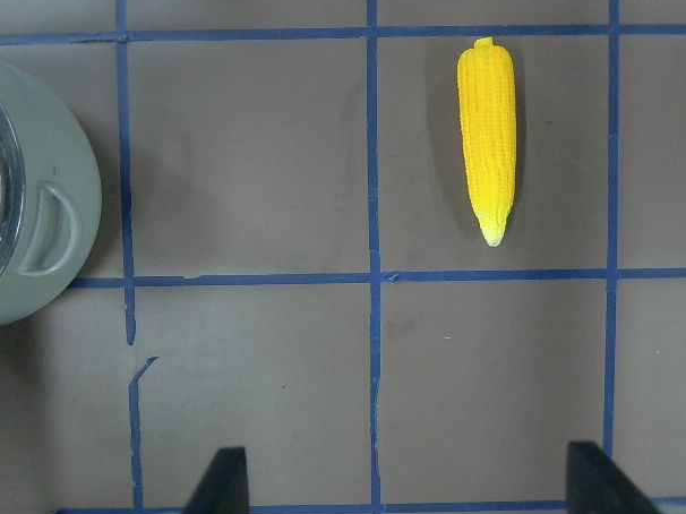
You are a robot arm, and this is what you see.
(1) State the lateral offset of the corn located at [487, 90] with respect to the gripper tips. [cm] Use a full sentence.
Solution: The side-to-side move that centers the gripper on the corn located at [487, 90] is 9.5 centimetres to the right.
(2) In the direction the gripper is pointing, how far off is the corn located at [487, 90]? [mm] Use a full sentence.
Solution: Depth-wise, along the approach, the corn located at [487, 90] lies in front of the fingers by 334 millimetres.
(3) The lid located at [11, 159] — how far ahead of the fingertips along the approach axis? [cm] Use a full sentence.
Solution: The along-axis distance from the fingertips to the lid located at [11, 159] works out to 23.2 centimetres.
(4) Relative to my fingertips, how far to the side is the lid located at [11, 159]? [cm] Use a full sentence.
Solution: To line the gripper up with the lid located at [11, 159], it needs to move 27.2 centimetres to the left.
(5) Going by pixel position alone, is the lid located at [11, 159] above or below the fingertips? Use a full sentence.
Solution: The lid located at [11, 159] appears above the fingertips in the image.
